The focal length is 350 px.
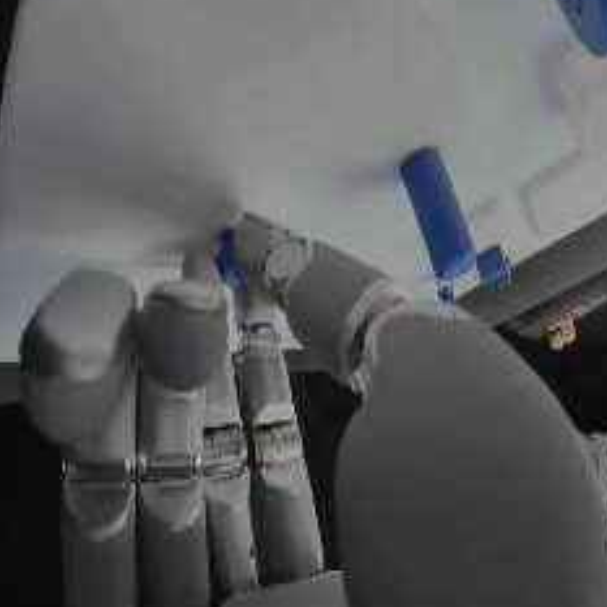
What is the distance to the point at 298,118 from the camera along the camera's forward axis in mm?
104

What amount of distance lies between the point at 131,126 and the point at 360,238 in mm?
119

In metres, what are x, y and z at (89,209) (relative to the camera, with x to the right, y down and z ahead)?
(-0.068, -0.026, 0.101)

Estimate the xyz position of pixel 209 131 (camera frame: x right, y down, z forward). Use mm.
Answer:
(-27, -41, 98)

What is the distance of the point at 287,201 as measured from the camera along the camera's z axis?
134 mm

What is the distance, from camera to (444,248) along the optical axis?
0.373 feet

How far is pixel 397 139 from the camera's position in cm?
12.4

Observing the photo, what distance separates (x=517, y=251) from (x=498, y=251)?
0.219 feet

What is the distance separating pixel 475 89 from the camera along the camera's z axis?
0.112 m

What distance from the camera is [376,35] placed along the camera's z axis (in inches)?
3.44

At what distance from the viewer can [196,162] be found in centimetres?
10.5

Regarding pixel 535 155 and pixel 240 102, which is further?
pixel 535 155

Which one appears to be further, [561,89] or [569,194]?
[569,194]

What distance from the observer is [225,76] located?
0.086 metres

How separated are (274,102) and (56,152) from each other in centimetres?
6.2

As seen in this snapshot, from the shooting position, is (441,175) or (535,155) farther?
(535,155)

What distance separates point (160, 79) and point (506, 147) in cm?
14.8

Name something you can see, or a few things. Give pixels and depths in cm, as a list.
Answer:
- short blue peg (441, 217): 11.5 cm
